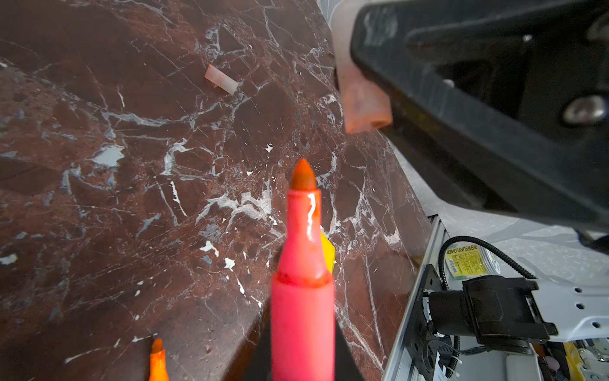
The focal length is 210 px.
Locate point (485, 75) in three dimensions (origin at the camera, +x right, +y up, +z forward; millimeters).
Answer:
(74, 43, 87)

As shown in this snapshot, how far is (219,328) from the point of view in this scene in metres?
0.17

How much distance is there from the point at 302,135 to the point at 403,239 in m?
0.29

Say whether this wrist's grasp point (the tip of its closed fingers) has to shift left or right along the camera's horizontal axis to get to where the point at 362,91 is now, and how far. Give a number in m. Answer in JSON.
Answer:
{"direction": "right", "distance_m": 0.019}

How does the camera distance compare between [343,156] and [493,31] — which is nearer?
[493,31]

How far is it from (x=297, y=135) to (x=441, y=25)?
275 mm

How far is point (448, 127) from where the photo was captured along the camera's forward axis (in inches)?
2.36

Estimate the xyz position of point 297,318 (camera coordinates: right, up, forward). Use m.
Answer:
(-0.001, -0.027, 0.047)

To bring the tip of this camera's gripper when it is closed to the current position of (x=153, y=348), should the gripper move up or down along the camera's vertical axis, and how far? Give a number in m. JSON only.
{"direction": "down", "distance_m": 0.048}

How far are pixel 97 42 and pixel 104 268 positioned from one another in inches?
7.22

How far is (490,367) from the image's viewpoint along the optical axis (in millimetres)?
491

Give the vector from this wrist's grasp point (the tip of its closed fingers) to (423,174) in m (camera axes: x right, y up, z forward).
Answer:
(0.054, 0.057, 0.001)

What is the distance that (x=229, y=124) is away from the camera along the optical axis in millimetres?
251

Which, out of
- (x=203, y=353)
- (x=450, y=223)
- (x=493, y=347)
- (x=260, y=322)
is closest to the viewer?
(x=203, y=353)

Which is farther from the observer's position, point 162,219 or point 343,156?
point 343,156

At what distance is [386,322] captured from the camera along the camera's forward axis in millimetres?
313

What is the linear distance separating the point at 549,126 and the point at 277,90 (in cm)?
32.0

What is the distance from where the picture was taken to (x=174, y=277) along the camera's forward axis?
16.6 cm

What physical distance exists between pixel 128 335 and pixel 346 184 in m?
0.32

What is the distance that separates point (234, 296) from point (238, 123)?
178 mm

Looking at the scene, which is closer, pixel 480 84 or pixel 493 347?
pixel 480 84

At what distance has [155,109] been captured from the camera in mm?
201

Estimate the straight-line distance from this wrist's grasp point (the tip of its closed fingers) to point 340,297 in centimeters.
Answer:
19.9

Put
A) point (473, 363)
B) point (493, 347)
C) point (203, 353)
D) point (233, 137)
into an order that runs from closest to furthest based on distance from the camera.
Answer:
point (203, 353) < point (233, 137) < point (493, 347) < point (473, 363)

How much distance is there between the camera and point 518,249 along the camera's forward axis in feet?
1.85

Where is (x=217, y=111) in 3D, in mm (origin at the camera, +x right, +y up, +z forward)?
(-99, 83, 246)

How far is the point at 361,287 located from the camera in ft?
1.00
